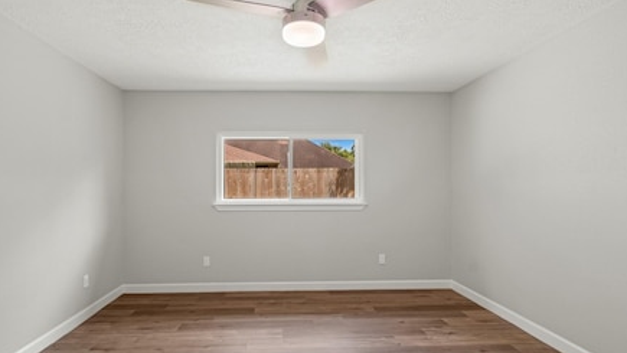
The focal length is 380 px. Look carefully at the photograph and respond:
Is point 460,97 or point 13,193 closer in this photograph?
point 13,193

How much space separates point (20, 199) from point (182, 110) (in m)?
2.05

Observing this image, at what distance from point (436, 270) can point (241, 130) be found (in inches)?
109

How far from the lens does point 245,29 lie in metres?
2.66

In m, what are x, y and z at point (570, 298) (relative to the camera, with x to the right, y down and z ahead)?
(1.77, 0.85, 2.74)

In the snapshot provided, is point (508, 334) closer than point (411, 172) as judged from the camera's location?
Yes

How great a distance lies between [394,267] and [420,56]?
7.69ft

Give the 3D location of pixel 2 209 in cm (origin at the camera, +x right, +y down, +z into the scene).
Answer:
(-196, 21, 228)

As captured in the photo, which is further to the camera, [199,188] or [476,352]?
[199,188]

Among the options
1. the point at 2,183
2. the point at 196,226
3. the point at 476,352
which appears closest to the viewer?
the point at 2,183

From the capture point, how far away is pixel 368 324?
3248mm

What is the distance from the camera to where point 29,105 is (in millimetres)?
2556

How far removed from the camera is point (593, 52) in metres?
2.58

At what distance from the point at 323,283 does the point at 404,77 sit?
238cm

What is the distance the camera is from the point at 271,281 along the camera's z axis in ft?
14.1

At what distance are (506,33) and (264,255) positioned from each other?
121 inches

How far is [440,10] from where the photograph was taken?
247 cm

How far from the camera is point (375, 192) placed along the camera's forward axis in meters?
4.46

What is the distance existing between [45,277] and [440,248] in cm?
390

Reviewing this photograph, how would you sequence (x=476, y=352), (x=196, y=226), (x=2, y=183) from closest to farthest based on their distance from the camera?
1. (x=2, y=183)
2. (x=476, y=352)
3. (x=196, y=226)

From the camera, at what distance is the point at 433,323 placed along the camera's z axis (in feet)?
10.9

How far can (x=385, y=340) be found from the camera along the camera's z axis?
2.92 m

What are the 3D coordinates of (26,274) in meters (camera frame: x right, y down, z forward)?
(-1.97, 0.67, 2.48)
